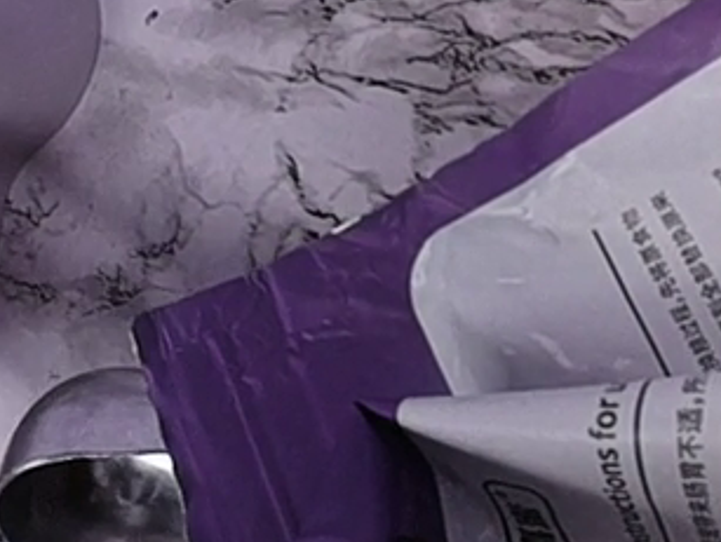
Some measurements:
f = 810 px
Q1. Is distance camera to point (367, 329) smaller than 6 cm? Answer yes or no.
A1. No

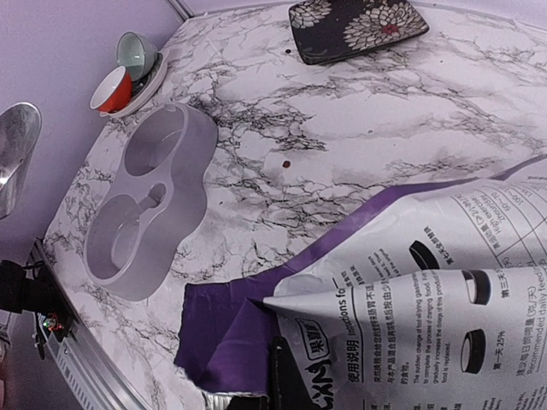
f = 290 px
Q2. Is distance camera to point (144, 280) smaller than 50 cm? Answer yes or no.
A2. Yes

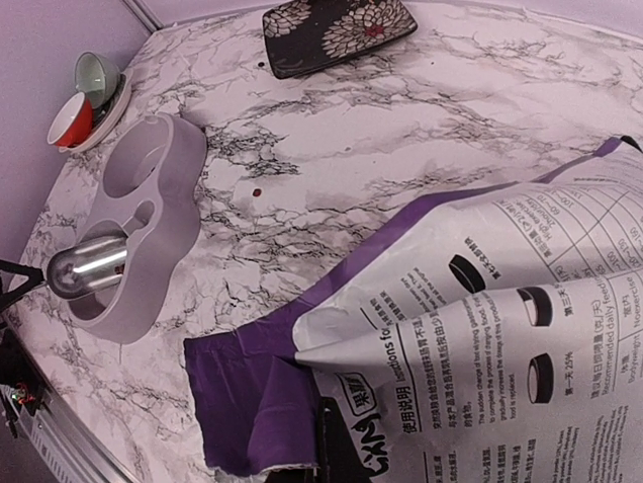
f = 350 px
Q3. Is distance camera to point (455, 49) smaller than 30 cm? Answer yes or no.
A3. No

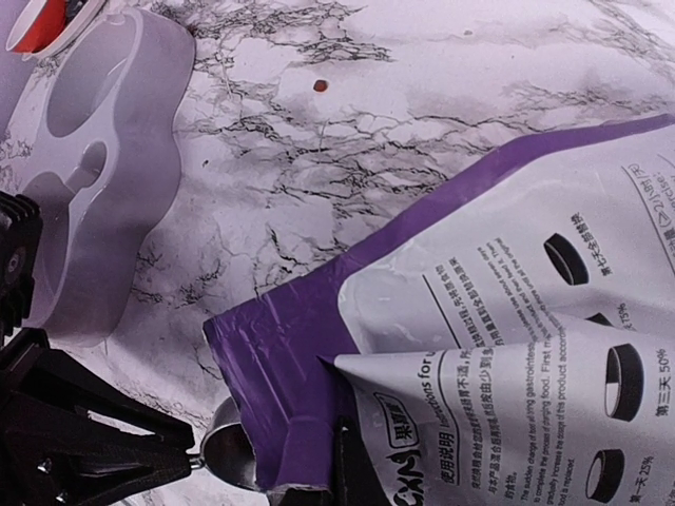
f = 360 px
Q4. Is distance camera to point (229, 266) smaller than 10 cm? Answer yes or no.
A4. No

